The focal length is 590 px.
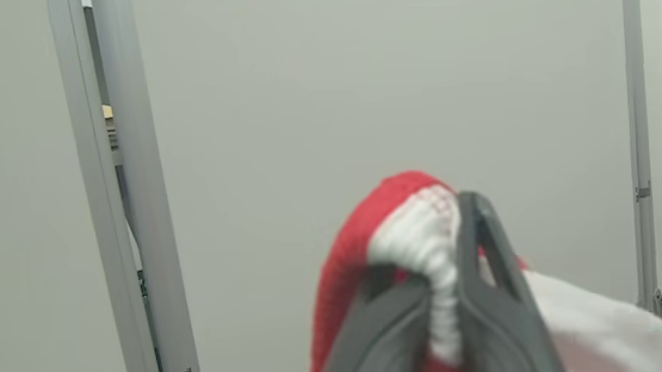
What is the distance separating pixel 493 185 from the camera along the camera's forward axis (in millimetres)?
923

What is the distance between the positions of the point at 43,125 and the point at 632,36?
1.02m

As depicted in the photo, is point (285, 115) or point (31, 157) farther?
point (285, 115)

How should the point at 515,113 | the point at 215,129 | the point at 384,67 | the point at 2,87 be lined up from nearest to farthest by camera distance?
the point at 2,87 → the point at 215,129 → the point at 384,67 → the point at 515,113

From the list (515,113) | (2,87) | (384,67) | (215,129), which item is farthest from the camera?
(515,113)

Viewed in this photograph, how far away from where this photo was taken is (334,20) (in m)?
0.77

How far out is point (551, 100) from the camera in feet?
3.24

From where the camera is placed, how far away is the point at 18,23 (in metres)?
0.61

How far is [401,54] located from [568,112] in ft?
1.25

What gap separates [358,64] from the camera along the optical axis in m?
0.80

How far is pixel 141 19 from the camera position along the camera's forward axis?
0.66 metres

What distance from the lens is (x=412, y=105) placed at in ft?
2.77

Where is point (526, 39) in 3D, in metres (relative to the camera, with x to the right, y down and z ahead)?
(0.331, -0.251, 0.952)

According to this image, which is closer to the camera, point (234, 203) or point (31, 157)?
point (31, 157)

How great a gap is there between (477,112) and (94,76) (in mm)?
533

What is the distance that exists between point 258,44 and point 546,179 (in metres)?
0.56

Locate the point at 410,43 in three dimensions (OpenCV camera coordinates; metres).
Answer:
(0.115, -0.206, 0.835)

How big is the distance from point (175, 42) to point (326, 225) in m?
0.28

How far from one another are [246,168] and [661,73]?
87.8cm

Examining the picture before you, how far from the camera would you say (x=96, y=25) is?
646mm

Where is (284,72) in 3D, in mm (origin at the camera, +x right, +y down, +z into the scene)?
(-55, -141, 746)

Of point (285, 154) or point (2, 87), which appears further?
point (285, 154)

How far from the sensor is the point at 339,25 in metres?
0.78
